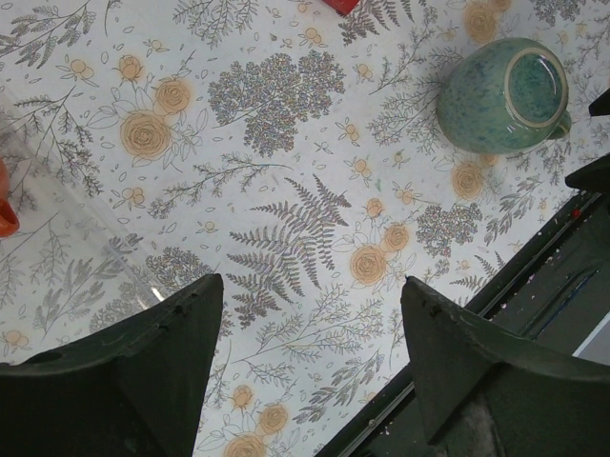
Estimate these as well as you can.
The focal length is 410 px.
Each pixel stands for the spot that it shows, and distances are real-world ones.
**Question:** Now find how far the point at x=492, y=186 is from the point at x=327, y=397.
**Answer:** around 290 mm

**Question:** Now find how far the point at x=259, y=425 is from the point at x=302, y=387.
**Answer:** around 52 mm

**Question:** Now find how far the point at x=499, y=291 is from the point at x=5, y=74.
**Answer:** around 513 mm

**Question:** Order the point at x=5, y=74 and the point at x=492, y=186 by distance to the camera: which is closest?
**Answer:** the point at x=5, y=74

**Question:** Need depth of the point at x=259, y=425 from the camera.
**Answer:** around 386 mm

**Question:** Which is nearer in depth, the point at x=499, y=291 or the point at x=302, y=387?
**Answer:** the point at x=302, y=387

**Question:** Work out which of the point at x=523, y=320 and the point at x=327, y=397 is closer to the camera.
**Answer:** the point at x=327, y=397

